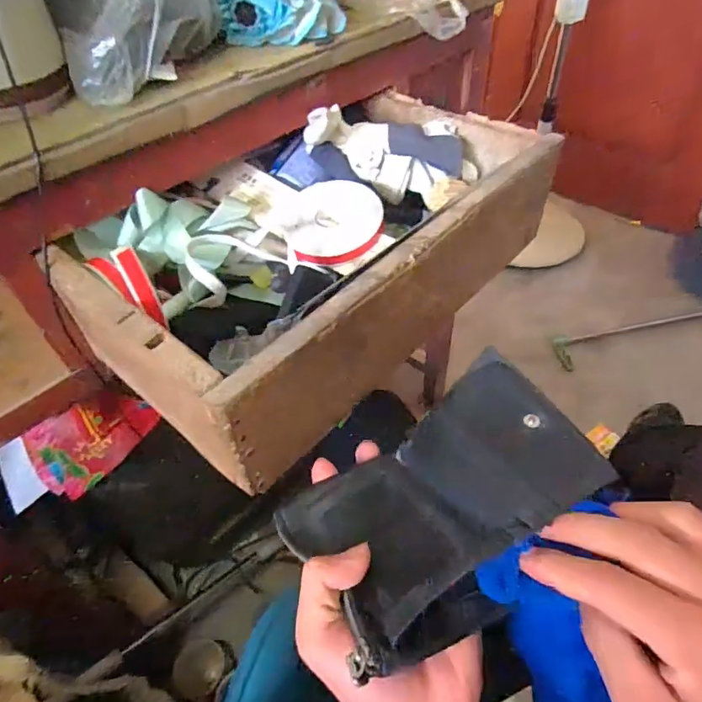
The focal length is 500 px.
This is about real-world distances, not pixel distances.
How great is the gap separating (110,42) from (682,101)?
4.843ft

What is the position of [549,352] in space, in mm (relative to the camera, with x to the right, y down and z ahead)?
(482, 3, 1211)

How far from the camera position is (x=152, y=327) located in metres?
0.317

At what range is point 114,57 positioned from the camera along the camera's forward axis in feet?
1.184

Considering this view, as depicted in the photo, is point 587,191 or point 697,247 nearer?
point 697,247

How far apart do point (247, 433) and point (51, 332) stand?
0.224 m

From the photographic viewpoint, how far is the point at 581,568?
0.230m

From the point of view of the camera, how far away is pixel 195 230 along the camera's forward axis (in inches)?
17.08

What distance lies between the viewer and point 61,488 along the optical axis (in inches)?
23.77

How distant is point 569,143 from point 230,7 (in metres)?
1.545

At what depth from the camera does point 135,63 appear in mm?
368

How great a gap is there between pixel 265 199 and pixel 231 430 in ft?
0.883

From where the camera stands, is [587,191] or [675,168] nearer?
[675,168]

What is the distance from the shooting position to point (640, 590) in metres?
0.213

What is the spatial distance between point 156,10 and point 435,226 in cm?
25.7

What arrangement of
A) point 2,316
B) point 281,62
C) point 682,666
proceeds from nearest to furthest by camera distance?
point 682,666 < point 2,316 < point 281,62

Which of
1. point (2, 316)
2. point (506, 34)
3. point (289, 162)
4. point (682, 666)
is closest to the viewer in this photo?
point (682, 666)

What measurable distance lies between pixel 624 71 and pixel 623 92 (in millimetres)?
52

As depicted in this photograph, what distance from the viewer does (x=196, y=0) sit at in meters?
0.391

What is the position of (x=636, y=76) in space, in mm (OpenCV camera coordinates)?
(795, -765, 1384)

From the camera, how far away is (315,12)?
446 millimetres

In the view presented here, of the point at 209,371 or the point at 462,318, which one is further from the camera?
the point at 462,318

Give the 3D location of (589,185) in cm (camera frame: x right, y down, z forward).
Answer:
(80.0, -55.5, 166.8)
